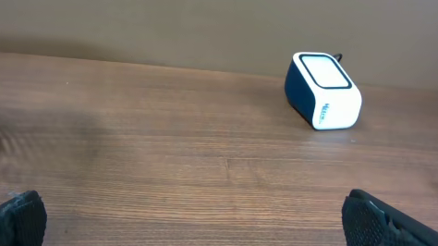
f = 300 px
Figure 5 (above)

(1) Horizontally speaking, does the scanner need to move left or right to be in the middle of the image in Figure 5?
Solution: left
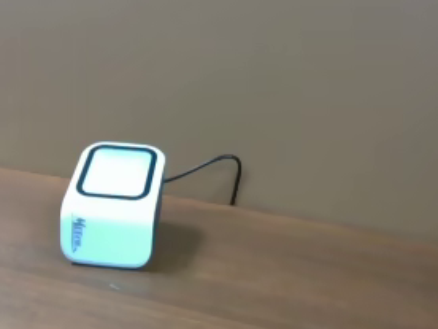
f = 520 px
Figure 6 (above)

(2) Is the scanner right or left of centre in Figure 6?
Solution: left
